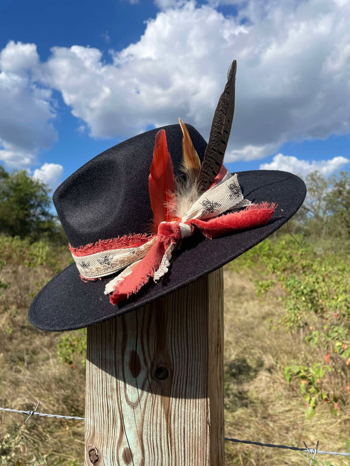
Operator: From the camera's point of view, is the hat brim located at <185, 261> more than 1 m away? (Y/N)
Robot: N
